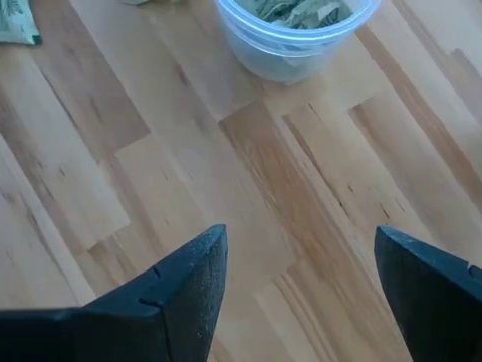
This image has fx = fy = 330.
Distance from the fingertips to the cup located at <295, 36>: 11.6 centimetres.
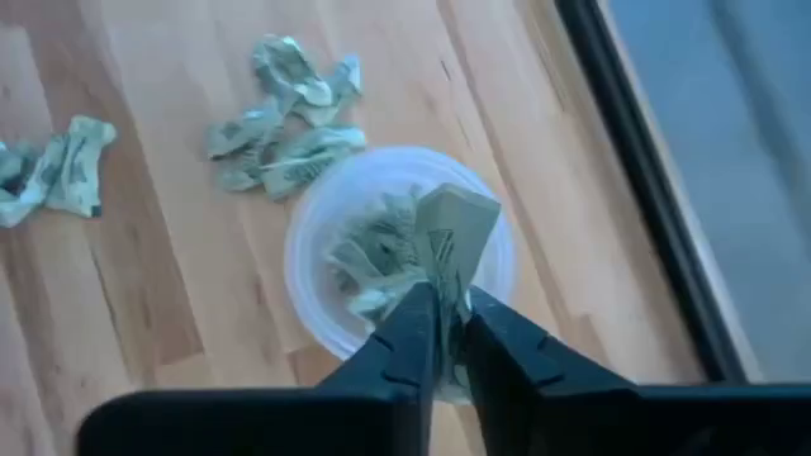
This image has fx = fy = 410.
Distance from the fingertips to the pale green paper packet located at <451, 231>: 1.9 centimetres.
